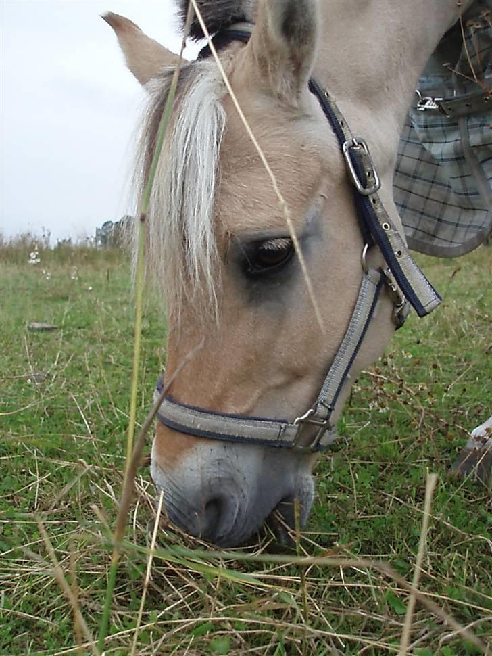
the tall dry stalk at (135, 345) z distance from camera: 76 cm
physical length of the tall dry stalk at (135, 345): 56 cm
